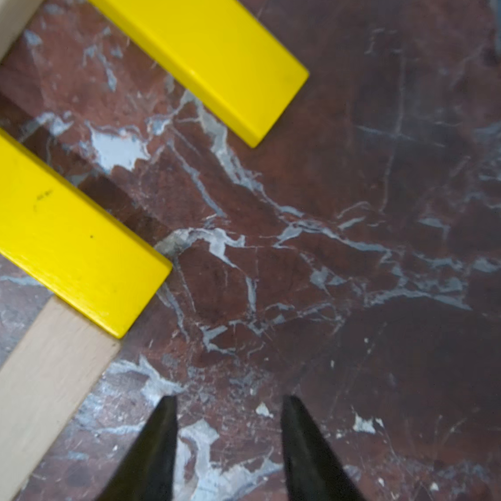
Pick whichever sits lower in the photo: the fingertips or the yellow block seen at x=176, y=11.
The fingertips are lower in the photo.
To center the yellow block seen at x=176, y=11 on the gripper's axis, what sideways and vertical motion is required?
It needs 1.9cm left and 10.7cm up.
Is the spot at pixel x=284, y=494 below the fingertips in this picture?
Yes.
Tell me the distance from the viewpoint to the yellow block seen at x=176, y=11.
Depth: 10.1cm.
